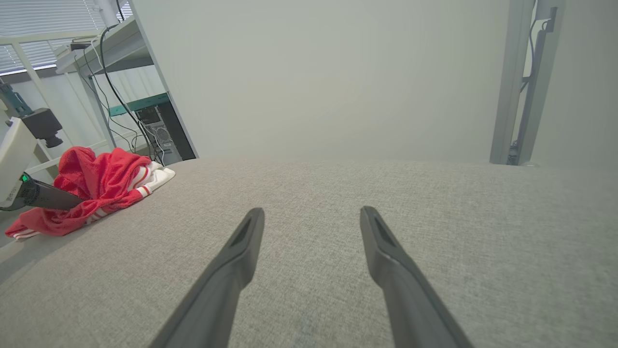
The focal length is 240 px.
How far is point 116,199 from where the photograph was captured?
1.001 feet

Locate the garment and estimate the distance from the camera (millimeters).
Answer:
(96, 183), 298 millimeters

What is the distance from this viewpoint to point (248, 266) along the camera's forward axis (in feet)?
0.267

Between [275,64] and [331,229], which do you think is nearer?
[331,229]

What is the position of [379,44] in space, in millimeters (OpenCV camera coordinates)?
(145, -263, 483)

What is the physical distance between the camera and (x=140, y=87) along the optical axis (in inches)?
76.79

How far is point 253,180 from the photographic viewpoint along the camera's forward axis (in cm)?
31.4

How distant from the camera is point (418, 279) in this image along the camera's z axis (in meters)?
0.069

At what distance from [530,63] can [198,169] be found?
0.603 meters

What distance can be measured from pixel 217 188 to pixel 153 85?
88.53 inches

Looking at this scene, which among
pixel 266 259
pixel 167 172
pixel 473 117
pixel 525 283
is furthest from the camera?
pixel 473 117

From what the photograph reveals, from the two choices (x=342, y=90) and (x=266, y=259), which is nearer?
(x=266, y=259)

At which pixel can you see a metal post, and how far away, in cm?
(512, 82), 41.4 cm

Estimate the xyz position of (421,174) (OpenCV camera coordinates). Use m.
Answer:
(0.122, 0.001, 0.257)

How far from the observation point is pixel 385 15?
0.456m

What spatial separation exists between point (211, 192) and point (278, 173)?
89 mm

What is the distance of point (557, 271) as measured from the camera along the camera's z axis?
0.117 metres

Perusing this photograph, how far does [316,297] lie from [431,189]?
0.482ft

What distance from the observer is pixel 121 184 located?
1.028ft
